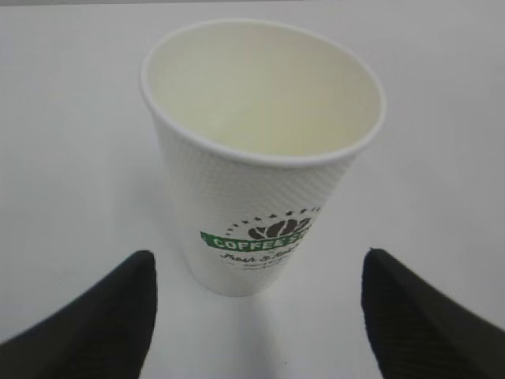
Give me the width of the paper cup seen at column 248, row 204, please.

83 millimeters

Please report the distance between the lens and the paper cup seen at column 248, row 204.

134 millimeters

